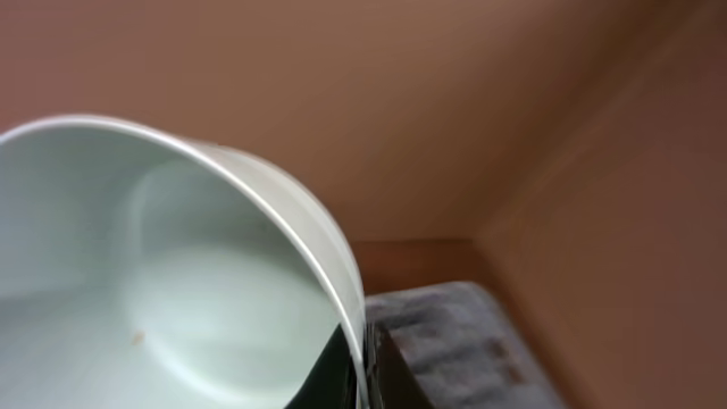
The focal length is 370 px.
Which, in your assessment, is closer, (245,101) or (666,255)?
(245,101)

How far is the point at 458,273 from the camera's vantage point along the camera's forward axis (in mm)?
649

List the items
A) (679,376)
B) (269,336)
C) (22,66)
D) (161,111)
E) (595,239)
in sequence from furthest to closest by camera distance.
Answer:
(595,239), (679,376), (161,111), (22,66), (269,336)

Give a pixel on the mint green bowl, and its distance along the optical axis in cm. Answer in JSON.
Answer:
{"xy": [170, 283], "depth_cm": 13.5}

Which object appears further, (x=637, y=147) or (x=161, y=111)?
(x=637, y=147)

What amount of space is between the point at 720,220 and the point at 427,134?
0.360m

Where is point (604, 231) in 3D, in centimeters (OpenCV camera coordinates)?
(35.8, 4.1, 53.5)

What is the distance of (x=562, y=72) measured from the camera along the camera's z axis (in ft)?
1.564

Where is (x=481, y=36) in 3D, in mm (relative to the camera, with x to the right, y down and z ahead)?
(130, -179, 394)

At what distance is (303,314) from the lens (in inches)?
5.28

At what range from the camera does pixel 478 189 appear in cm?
61.8

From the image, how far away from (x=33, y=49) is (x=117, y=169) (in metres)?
0.229

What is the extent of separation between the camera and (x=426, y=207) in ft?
1.984

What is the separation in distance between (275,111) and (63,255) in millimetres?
279

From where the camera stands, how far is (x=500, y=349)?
1.517 feet

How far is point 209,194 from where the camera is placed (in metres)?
0.131

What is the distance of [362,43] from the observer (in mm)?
354

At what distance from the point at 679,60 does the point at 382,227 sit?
45.4cm
